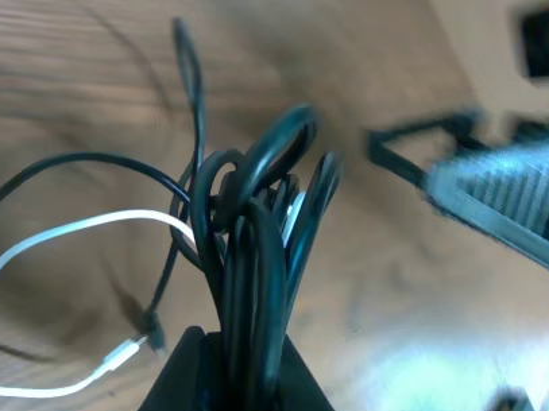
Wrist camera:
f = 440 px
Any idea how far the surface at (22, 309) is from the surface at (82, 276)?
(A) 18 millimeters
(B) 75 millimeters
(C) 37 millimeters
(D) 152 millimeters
C
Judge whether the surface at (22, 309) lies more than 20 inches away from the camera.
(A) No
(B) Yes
A
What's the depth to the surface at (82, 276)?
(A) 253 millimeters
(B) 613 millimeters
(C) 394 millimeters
A
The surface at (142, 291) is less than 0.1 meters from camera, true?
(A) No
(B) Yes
A
